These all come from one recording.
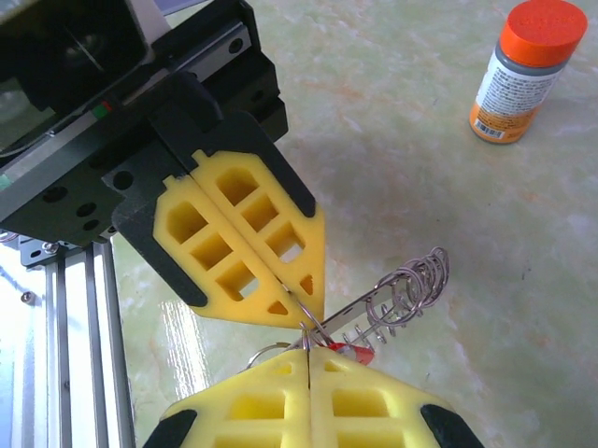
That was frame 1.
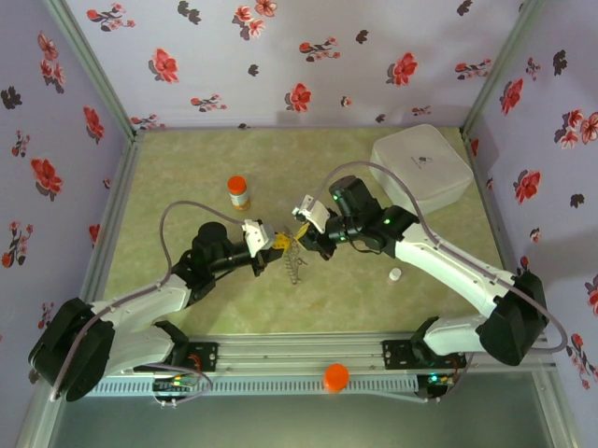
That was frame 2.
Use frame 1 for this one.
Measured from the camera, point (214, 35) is twelve centimetres away.
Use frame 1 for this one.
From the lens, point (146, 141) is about eleven centimetres away.
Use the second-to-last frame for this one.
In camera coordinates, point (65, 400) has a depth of thirty centimetres.
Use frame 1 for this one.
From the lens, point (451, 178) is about thirty-three centimetres away.
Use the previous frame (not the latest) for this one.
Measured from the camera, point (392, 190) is thirty-four centimetres away.
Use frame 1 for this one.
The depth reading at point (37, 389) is thirty-one centimetres.
